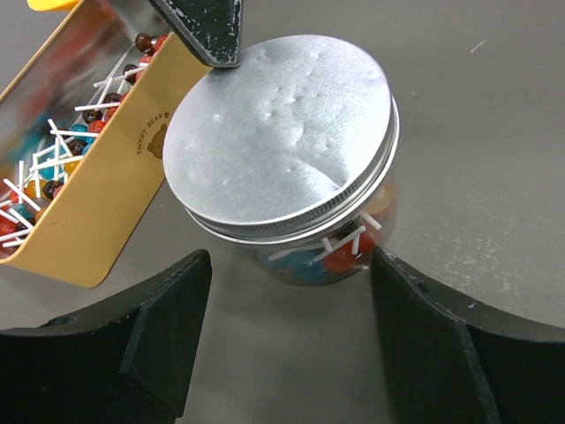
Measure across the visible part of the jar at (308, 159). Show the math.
True size ≈ 7.8 cm
Opposite edges: (163, 154), (391, 162)
Size in the image = √((391 - 163)² + (162 - 154)²) = 228 px
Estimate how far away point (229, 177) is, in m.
0.108
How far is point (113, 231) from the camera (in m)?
0.193
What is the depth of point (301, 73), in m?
0.119
